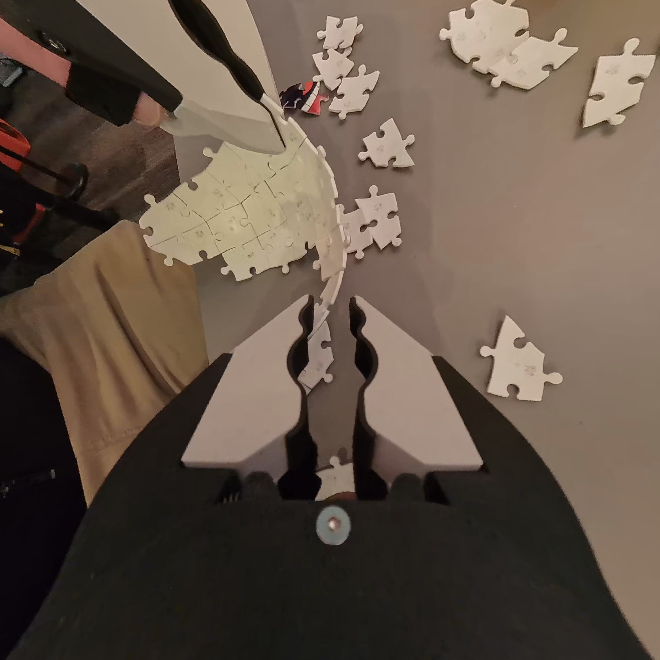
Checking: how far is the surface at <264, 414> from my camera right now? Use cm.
Around 7.4 centimetres.
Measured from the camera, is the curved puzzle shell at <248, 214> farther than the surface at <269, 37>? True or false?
False.
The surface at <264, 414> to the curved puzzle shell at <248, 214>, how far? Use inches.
Approximately 6.6 inches.
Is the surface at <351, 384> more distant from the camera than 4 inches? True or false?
True.
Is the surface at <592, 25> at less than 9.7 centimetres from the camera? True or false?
False.
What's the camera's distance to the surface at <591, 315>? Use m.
Around 0.139 metres.
